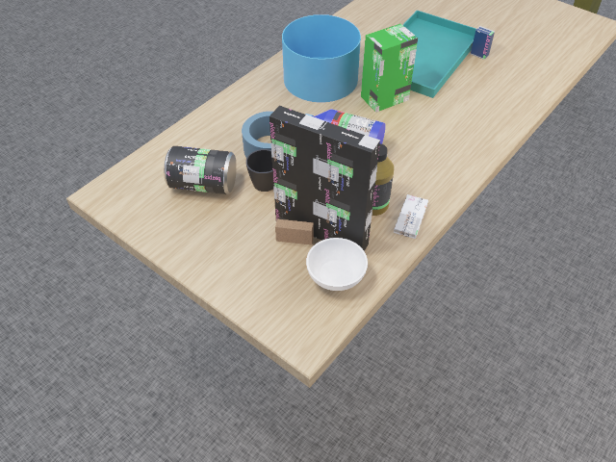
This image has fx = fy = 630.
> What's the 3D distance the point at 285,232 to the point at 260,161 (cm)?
17 cm
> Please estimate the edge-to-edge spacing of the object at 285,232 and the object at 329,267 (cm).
3 cm
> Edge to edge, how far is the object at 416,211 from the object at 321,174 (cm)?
5 cm
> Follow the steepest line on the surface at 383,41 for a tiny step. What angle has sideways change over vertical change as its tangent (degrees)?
89 degrees
